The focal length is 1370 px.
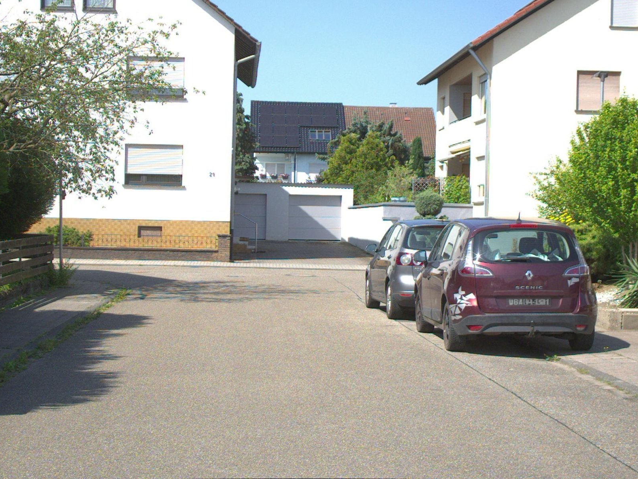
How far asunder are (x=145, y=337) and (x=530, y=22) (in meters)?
29.9

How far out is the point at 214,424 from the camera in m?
9.97

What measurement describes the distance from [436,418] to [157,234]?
3395cm

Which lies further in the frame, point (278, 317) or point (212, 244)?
point (212, 244)

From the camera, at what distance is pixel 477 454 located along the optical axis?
9.27 meters

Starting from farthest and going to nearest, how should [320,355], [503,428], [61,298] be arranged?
[61,298] → [320,355] → [503,428]

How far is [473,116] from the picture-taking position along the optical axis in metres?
53.7

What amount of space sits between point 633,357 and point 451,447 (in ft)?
23.0

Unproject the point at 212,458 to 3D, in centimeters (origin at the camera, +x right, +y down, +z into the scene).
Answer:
(-67, 136, 859)

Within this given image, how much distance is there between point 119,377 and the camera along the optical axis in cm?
1302

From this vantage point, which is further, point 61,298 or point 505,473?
point 61,298

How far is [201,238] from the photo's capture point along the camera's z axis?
44.1 metres

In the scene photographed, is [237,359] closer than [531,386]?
No

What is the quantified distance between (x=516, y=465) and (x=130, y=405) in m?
3.59

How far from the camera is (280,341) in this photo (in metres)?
16.7

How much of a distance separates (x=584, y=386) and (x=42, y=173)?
17021 millimetres

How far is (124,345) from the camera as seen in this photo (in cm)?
1605

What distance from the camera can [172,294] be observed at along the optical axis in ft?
86.0

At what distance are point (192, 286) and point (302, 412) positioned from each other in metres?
18.4

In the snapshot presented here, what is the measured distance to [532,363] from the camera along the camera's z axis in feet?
50.4

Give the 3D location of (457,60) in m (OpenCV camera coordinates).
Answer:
(5.00, -6.43, 49.37)

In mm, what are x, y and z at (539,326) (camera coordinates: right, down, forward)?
(2554, 997, 15868)

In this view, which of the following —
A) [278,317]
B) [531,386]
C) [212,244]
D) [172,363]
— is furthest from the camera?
[212,244]
